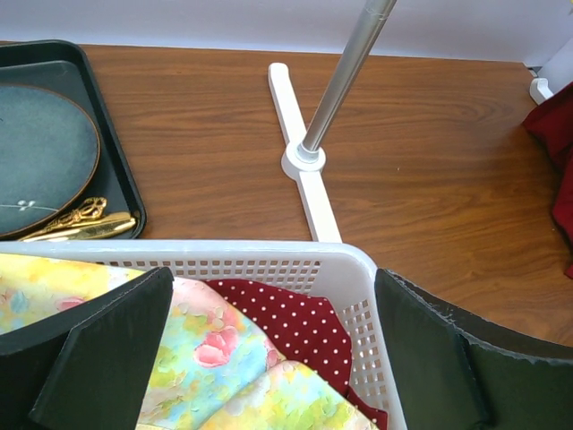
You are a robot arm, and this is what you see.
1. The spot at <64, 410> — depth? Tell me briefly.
About 7.6 centimeters from the camera.
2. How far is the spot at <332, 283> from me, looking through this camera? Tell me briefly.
Roughly 34.2 centimeters.
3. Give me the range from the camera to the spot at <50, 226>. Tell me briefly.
Around 36.6 centimeters.
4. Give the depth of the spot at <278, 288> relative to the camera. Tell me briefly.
Estimated at 32.4 centimeters.
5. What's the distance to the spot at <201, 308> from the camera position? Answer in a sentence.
That's 26.6 centimeters.
